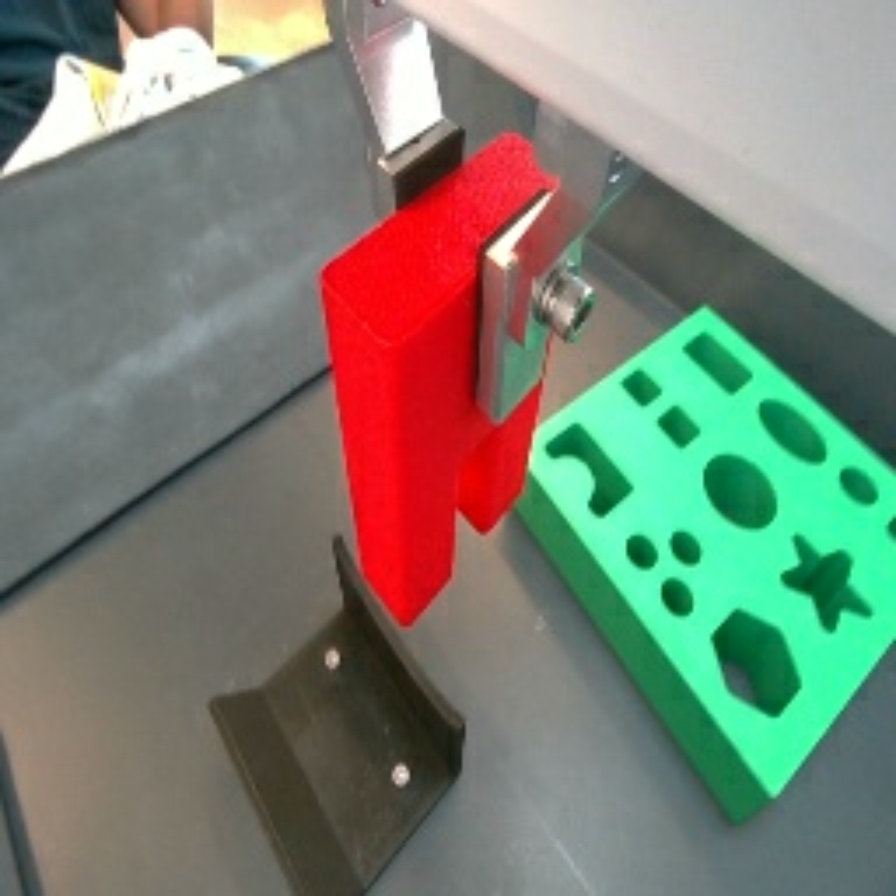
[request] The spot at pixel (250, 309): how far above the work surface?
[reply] It's 4.9 cm up.
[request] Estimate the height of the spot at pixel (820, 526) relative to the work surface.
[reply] Its height is 4.9 cm.
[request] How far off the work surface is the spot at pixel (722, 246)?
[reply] Its height is 5.7 cm.
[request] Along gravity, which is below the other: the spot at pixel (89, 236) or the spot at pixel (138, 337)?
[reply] It's the spot at pixel (138, 337).
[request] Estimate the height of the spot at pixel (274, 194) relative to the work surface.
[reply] Its height is 9.0 cm.
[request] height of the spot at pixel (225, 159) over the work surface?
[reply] Its height is 11.4 cm.
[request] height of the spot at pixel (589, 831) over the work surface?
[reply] It's 0.0 cm up.
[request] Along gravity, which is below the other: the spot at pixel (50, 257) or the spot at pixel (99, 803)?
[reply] The spot at pixel (99, 803) is lower.
